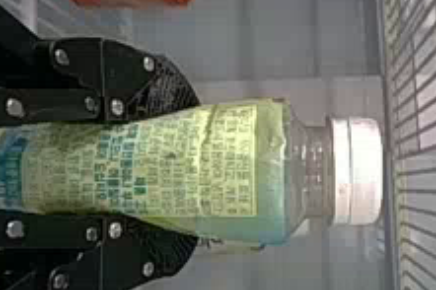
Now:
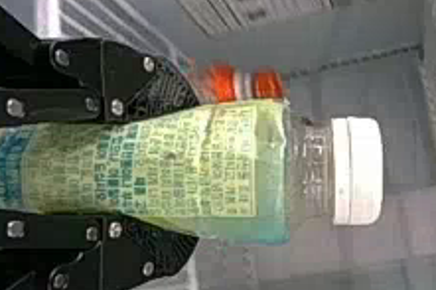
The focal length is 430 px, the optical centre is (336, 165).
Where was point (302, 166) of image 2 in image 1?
moved
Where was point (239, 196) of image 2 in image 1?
moved
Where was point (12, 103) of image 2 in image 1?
on the gripper
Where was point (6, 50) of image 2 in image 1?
on the gripper
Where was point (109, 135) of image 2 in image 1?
moved
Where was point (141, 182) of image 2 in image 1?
moved
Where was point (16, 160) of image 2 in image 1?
moved
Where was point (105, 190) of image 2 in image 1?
moved
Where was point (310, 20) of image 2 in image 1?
out of view
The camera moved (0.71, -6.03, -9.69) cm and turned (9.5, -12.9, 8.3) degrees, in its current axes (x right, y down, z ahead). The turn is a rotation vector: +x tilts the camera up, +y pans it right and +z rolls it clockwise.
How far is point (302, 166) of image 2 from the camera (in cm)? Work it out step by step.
Same point in image 1: it moved, so can't triangulate
Depth ≈ 14.8 cm
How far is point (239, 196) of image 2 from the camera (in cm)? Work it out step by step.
Same point in image 1: it moved, so can't triangulate
Depth ≈ 13.9 cm
